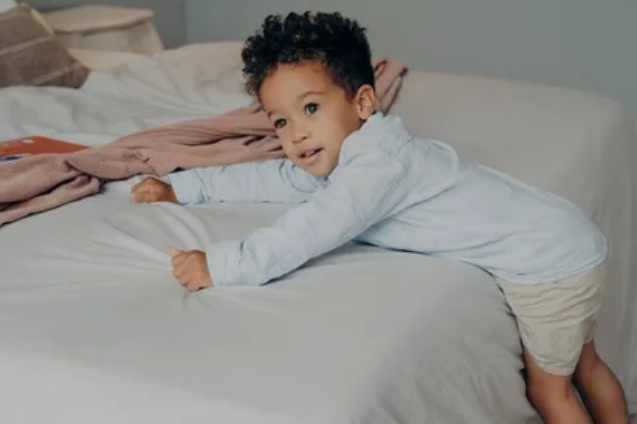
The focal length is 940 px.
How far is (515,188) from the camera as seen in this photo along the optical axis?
1.41 m

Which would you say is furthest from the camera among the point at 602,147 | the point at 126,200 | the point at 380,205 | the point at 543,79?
the point at 543,79

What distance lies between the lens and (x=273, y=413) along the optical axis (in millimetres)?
959

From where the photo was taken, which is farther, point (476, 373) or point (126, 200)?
point (126, 200)

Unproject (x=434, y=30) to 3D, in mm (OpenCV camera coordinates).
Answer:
(447, -701, 3597)

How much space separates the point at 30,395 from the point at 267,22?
66 centimetres

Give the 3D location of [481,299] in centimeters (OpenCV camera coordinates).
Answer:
(23, 12, 131)

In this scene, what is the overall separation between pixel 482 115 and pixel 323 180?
606 millimetres

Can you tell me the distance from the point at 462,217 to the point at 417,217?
0.21 feet

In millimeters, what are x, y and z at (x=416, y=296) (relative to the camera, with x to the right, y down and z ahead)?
(128, 111, 1229)

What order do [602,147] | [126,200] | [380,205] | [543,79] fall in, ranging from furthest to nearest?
[543,79] > [602,147] > [126,200] > [380,205]

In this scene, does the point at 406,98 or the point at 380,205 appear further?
the point at 406,98

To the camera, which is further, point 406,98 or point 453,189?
point 406,98

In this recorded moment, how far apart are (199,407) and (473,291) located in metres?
0.48

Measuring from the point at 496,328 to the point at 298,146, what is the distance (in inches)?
15.4

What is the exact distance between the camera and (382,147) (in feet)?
4.31

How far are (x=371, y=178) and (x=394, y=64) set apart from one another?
1116 millimetres

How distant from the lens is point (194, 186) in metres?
1.63

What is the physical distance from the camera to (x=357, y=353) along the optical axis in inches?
42.3

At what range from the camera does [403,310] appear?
1.19m

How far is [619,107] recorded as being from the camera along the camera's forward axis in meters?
2.16

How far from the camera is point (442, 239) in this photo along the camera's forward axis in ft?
4.45

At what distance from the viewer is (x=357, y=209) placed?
129 centimetres
